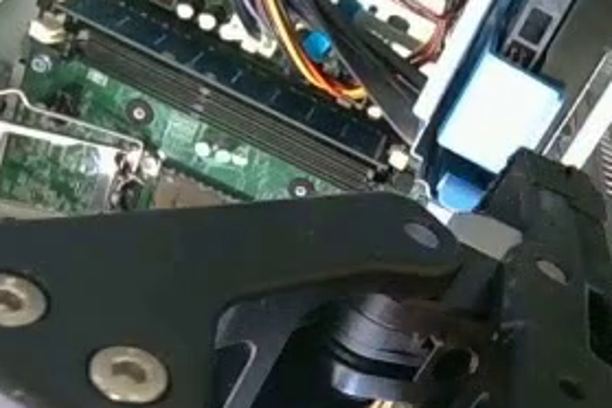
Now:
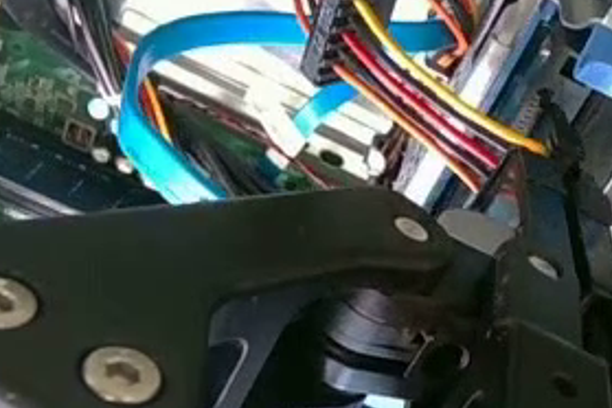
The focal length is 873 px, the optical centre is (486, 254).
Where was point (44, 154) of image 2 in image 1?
[131, 11]
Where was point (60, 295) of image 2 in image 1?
on the gripper
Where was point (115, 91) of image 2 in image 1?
out of view
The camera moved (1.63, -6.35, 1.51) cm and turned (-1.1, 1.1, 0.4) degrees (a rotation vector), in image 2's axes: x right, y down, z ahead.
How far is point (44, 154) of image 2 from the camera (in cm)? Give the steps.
Same point in image 1: (131, 11)
Lens distortion: small
With the camera's turn undone = (131, 11) rotated by (1.1, -1.1, -0.4) degrees = (107, -7)
Parallax in y = -7 - 154 = -161 px
Pixels from centre = -7 - 254 = -261 px
Depth = (focal length * move down - pixels from centre * move ahead) / parallax = (873 * (-6.35) - (-261) * 1.51) / (-161) = (-5543.55 - (-394.11)) / (-161) = -5149.44 / (-161) = 32.0 cm
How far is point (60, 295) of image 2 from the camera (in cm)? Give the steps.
Same point in image 1: it moves with the camera, so can't triangulate
Depth ≈ 7.7 cm
